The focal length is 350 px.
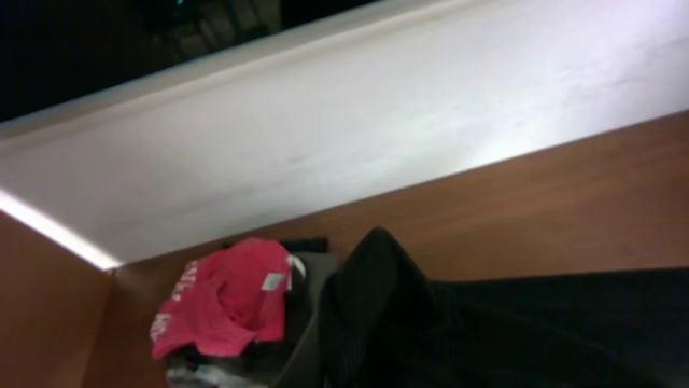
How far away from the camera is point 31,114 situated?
57.6cm

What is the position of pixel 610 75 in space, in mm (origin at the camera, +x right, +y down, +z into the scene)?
(495, -221, 645)

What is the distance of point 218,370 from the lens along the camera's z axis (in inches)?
21.72

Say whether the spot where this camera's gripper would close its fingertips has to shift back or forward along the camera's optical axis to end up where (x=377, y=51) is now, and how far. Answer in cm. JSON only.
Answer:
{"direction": "forward", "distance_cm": 44.7}

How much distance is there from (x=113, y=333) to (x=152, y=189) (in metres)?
0.329

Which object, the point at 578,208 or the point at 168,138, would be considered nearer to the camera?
the point at 168,138

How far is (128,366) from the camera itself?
678 mm

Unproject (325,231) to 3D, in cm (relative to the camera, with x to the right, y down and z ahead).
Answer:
(-4.4, 8.0, 76.5)

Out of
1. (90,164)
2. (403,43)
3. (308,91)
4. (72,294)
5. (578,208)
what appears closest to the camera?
(403,43)

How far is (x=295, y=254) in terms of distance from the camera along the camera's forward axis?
679 millimetres

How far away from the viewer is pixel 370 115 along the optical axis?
633mm

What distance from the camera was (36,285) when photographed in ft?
2.158

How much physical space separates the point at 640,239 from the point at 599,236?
0.199ft

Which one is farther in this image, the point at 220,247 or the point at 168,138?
the point at 220,247

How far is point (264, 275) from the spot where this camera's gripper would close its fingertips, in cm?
53.5

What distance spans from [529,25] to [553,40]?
6.2cm

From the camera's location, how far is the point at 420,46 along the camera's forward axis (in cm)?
54.8

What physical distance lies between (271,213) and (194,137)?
249 mm

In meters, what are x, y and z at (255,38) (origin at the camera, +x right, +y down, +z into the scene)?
(-0.140, -0.243, 0.541)

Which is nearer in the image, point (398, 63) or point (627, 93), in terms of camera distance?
point (398, 63)

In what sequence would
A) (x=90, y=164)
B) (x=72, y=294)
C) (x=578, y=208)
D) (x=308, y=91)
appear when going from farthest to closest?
1. (x=72, y=294)
2. (x=578, y=208)
3. (x=90, y=164)
4. (x=308, y=91)

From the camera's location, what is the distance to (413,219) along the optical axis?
734 mm

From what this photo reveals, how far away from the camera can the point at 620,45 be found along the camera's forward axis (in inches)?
23.65

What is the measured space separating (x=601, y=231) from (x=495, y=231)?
7.05 inches

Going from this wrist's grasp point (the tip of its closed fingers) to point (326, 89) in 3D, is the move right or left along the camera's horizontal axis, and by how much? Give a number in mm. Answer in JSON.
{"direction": "left", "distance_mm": 30}

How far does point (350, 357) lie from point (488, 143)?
73.9 cm

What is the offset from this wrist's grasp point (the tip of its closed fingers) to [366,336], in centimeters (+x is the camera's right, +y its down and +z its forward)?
(0.5, -0.5, -2.4)
